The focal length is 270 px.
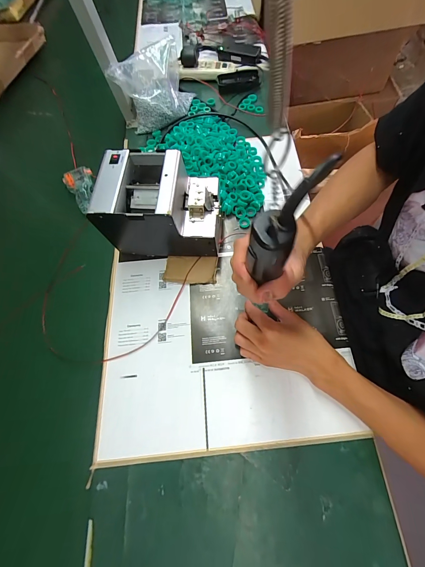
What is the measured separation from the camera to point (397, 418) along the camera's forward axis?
343mm

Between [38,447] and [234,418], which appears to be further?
[38,447]

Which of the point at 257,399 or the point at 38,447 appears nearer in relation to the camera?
the point at 257,399

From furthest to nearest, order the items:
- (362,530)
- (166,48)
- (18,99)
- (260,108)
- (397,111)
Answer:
(18,99) > (260,108) > (166,48) > (362,530) > (397,111)

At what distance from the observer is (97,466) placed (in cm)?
42.2

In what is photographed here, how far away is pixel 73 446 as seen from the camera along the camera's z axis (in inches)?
32.15

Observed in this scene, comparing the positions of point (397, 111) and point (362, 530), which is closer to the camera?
point (397, 111)

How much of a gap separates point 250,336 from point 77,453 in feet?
2.237

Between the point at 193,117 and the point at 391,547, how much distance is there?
81.5 cm

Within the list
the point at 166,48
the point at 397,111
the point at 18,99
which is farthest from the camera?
the point at 18,99

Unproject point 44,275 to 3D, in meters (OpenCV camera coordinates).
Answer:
(-0.540, -0.039, 0.910)

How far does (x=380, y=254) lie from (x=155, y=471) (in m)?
0.477

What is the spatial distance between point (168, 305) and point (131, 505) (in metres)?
0.265

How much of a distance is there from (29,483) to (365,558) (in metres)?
0.726

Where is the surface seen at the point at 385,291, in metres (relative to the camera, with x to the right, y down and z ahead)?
(0.276, 0.009, 0.414)

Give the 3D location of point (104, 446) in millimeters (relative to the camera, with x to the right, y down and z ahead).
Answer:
(-150, 223, 426)

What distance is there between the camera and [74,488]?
2.482 feet

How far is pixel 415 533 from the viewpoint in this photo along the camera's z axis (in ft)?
3.122

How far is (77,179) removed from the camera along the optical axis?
0.583 metres

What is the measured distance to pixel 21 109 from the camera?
0.700m

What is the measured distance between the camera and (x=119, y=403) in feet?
1.454

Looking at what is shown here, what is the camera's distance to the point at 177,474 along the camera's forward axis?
1.338 feet

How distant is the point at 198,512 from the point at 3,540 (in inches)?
20.30
